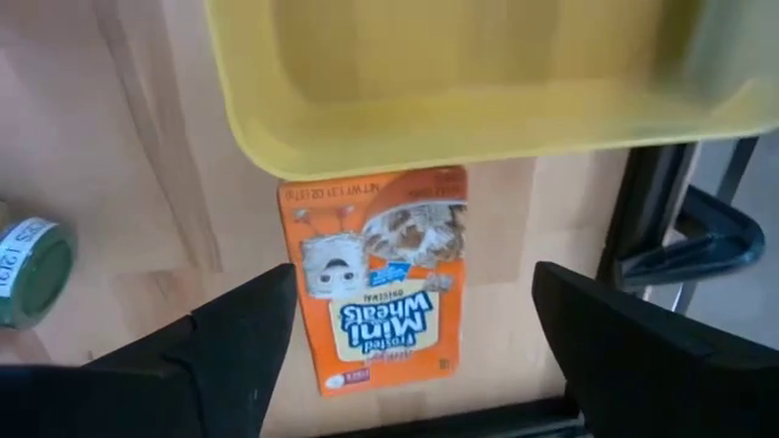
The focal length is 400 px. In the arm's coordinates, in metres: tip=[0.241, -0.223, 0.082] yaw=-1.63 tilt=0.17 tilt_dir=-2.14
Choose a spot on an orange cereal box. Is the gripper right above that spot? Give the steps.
Orange cereal box: at (374, 226)
Where the gripper would land: (380, 175)
Gap right in the image ≈ -0.008 m
Gap up in the image ≈ -0.008 m
Image right, in the arm's axes = (cos(yaw), sin(yaw)) = (cos(-1.63), sin(-1.63)) = (-0.059, -0.998)
Image up, in the arm's axes = (-sin(yaw), cos(yaw)) = (0.998, -0.059)
Move = gap right · image right + gap up · image up = -0.008 · (-0.059, -0.998) + (-0.008) · (0.998, -0.059) = (-0.008, 0.008) m
Goal = tip + move = (0.241, -0.223) + (-0.008, 0.008) = (0.233, -0.215) m
Distance to move = √((-0.008)² + 0.008²) = 0.011 m
Lined up (within 0.02 m)? 0.011 < 0.02, so yes
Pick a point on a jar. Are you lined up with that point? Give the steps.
Jar: at (37, 241)
Where the gripper would land: (380, 175)
Gap right in the image ≈ -0.142 m
Gap up in the image ≈ -0.012 m
Image right, in the arm's axes = (cos(yaw), sin(yaw)) = (cos(-1.63), sin(-1.63)) = (-0.059, -0.998)
Image up, in the arm's axes = (-sin(yaw), cos(yaw)) = (0.998, -0.059)
Move = gap right · image right + gap up · image up = -0.142 · (-0.059, -0.998) + (-0.012) · (0.998, -0.059) = (-0.004, 0.142) m
Goal = tip + move = (0.241, -0.223) + (-0.004, 0.142) = (0.237, -0.081) m
Distance to move = √((-0.004)² + 0.142²) = 0.142 m
Lined up (within 0.02 m)? 0.142 ≥ 0.02, so no
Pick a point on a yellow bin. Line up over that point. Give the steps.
Yellow bin: at (377, 85)
Where the gripper would land: (380, 175)
Gap right in the image ≈ -0.001 m
Gap up in the image ≈ 0.041 m
Image right, in the arm's axes = (cos(yaw), sin(yaw)) = (cos(-1.63), sin(-1.63)) = (-0.059, -0.998)
Image up, in the arm's axes = (-sin(yaw), cos(yaw)) = (0.998, -0.059)
Move = gap right · image right + gap up · image up = -0.001 · (-0.059, -0.998) + 0.041 · (0.998, -0.059) = (0.041, -0.001) m
Goal = tip + move = (0.241, -0.223) + (0.041, -0.001) = (0.282, -0.224) m
Distance to move = √(0.041² + (-0.001)²) = 0.041 m
Lined up before the move (within 0.02 m)? 0.041 ≥ 0.02, so no
